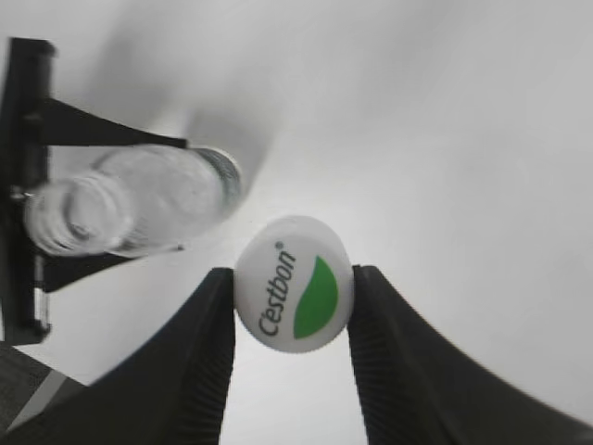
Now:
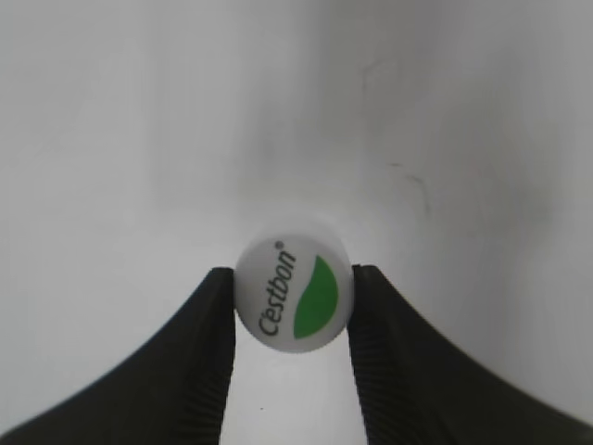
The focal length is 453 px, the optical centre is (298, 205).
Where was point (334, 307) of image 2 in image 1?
moved
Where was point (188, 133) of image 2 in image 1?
[541, 240]
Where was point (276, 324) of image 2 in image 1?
moved
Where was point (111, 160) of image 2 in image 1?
[490, 234]
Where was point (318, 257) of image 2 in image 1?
moved
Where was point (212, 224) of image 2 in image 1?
[527, 291]
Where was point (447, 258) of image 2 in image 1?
out of view
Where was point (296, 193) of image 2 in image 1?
[581, 295]
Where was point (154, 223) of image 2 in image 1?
[494, 276]
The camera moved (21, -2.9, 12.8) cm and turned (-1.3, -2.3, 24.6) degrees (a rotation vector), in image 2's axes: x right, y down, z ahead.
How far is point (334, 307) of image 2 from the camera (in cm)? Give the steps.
Same point in image 1: it moved, so can't triangulate
Depth by eye ≈ 11.1 cm
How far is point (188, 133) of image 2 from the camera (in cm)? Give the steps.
Same point in image 1: (541, 240)
Lens distortion: small
Corrected for the turn = (541, 240) rotated by (1.3, 2.3, -24.6) degrees = (555, 120)
Disparity in x = 555 − 188 = 367 px
Pixels from centre = 555 − 298 = 257 px
Depth = (focal length × move right − pixels from centre × move ahead) ÷ disparity = (453 × 21 − 257 × 12.8) ÷ 367 = (9513 − 3289.6) ÷ 367 = 6223.4 ÷ 367 = 17.0 cm
